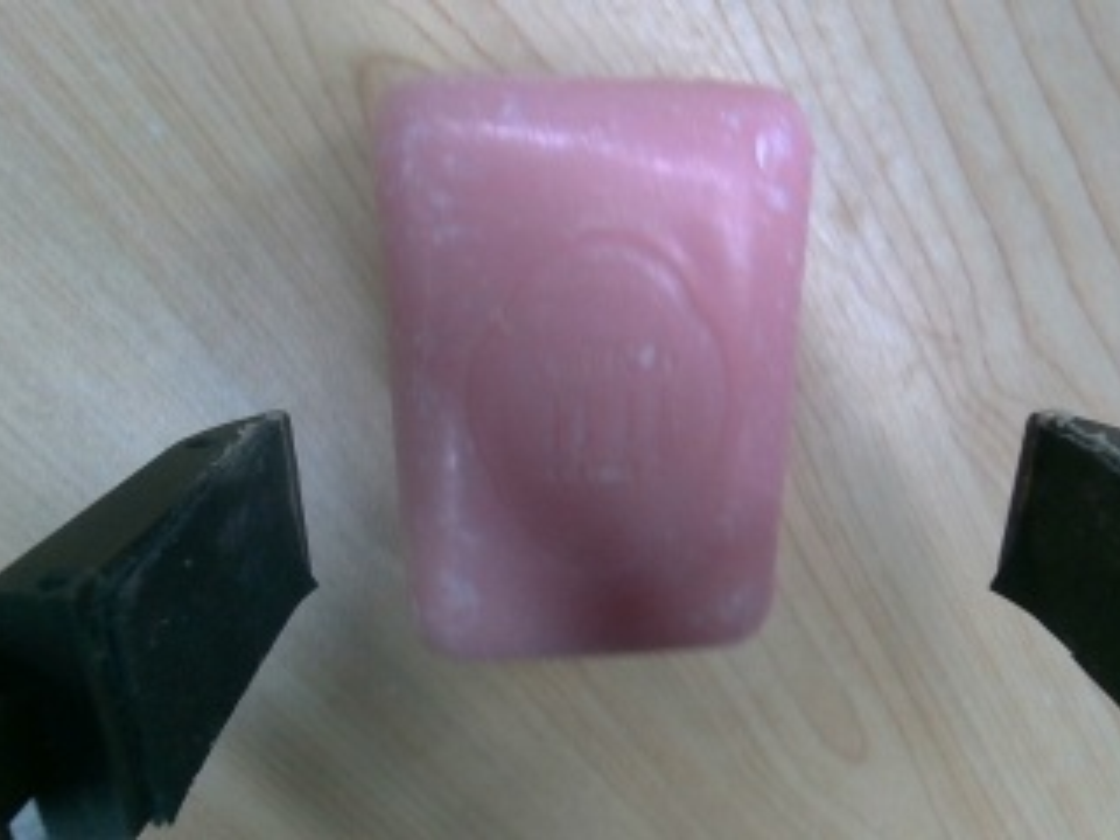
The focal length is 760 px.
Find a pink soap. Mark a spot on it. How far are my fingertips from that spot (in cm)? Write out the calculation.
Where the fingertips would meet: at (671, 463), depth ≈ 11.2 cm
Pink soap: at (593, 201), depth ≈ 8.0 cm
Ahead = object depth - fingertip depth = 8.0 - 11.2 = -3.2 cm
Right of the fingertips ≈ -1.1 cm
Down from the fingertips ≈ -3.0 cm
Total distance = sqrt(ahead^2 + right^2 + down^2) = sqrt((-3.2)^2 + (-1.1)^2 + (-3.0)^2) = 4.5 cm
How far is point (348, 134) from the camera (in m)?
0.107
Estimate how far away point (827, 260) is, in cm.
12.0
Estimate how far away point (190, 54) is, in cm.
10.2
